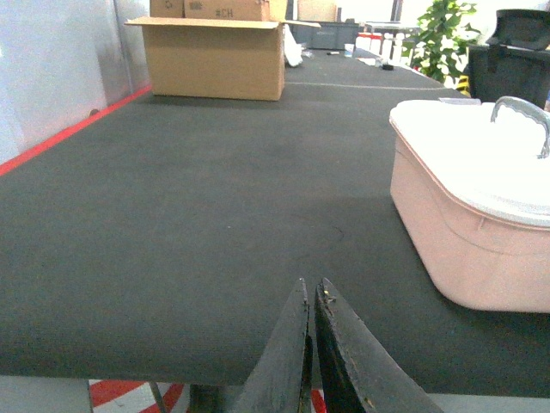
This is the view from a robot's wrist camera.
Straight-line distance, point x=322, y=157 to the box at x=467, y=232: 48.1 cm.
The distance separating point x=20, y=90 and point x=412, y=371 is roughly 90.7 cm.
Along the camera's viewing axis, point x=69, y=354 is 34.6 cm out.
The 3D distance between point x=69, y=354 and point x=33, y=182 comes to 42.1 cm.
From the viewpoint of this photo, the box at x=467, y=232 is 32.8 cm away.
Taking point x=33, y=182 as the reference, point x=322, y=157 is farther away by 14.9 cm.
The camera sees point x=265, y=202 at a depth of 58.9 cm.
